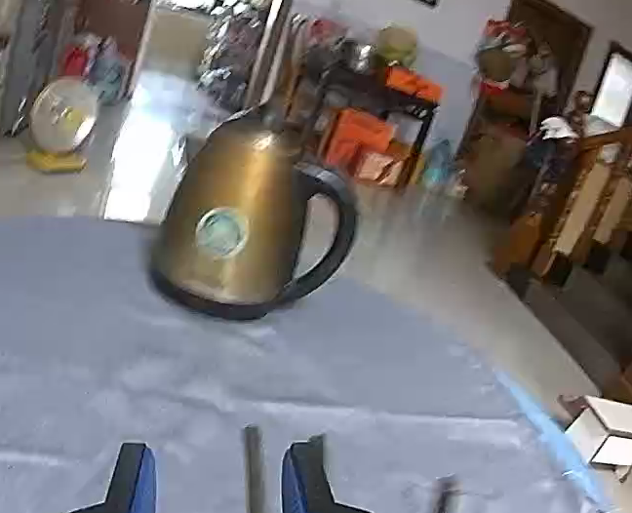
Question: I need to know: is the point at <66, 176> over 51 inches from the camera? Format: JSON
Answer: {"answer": true}

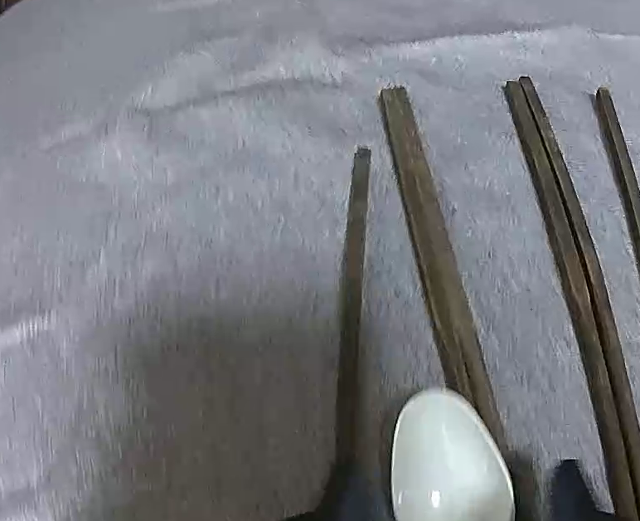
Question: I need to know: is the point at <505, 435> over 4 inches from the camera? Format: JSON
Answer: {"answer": true}

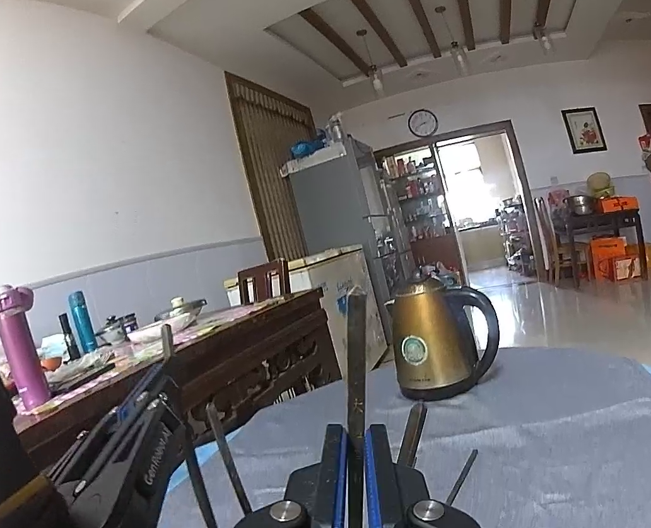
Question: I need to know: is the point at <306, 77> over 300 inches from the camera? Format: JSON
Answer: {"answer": false}

